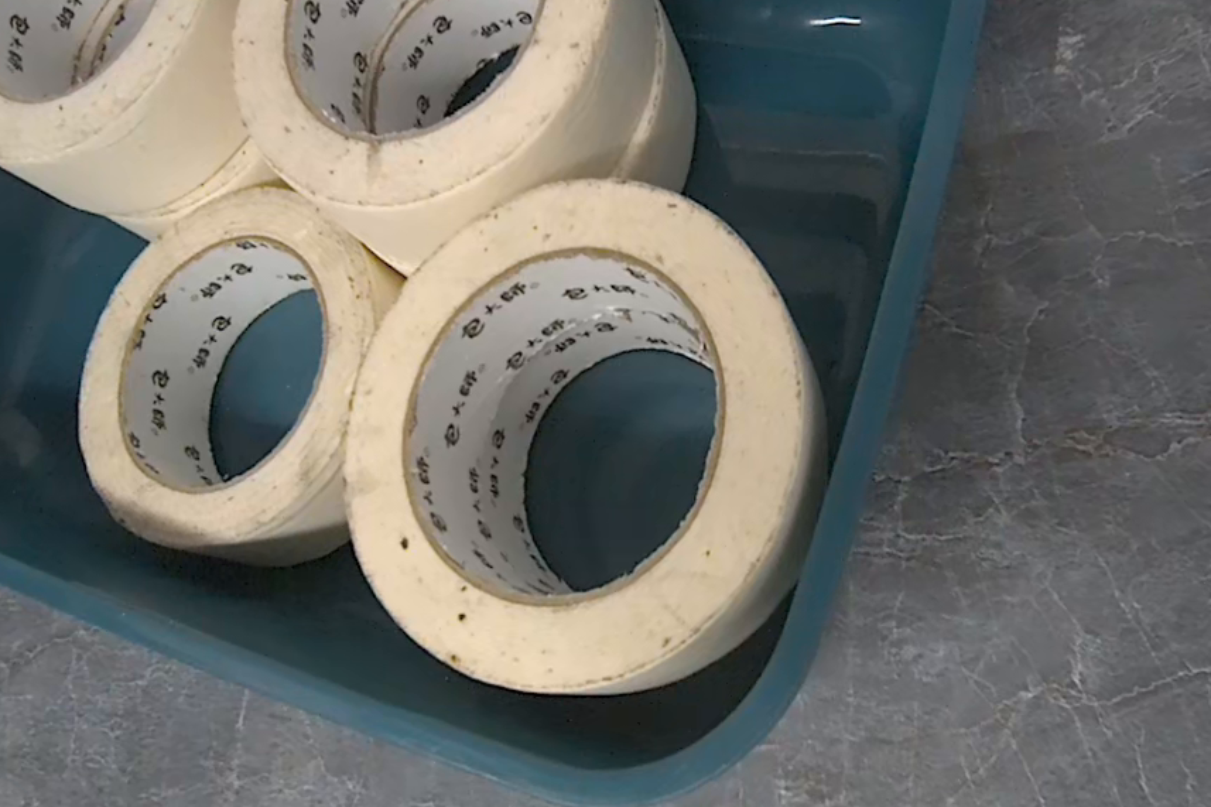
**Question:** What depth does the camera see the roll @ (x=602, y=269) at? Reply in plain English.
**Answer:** Depth: 234 millimeters.

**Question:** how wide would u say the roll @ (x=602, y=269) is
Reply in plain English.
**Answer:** Best guess: 116 millimeters.

